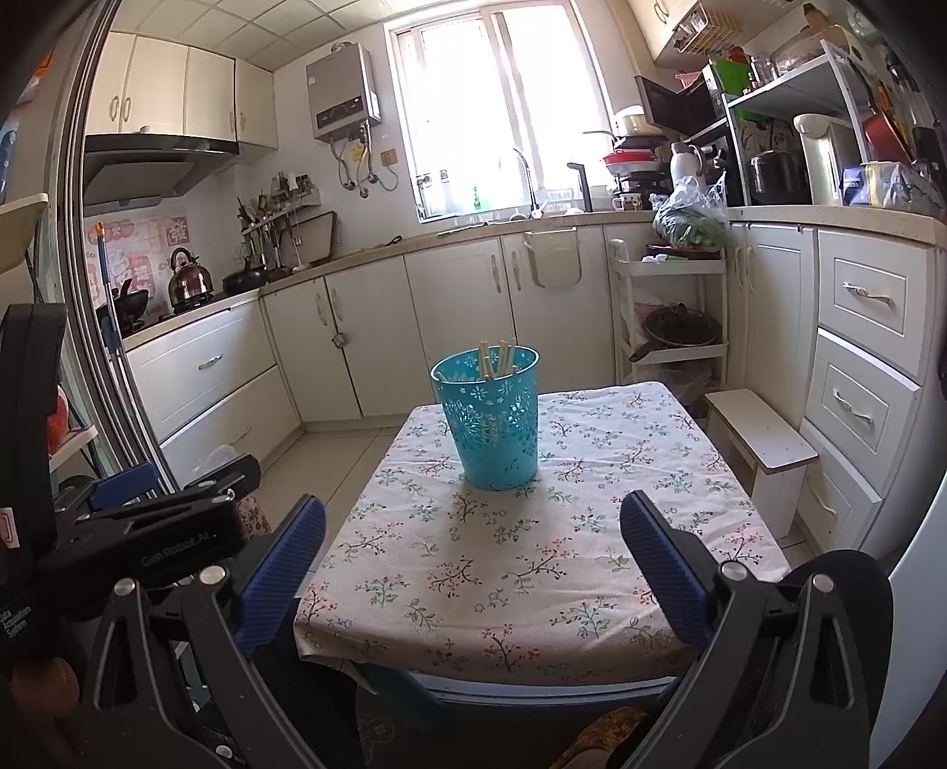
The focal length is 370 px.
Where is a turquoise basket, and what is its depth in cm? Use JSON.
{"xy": [491, 417], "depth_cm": 40.7}
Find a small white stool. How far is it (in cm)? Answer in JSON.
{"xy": [770, 447], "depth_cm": 60.9}
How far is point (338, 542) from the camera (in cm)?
39.8
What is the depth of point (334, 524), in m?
1.069
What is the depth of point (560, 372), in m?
1.365
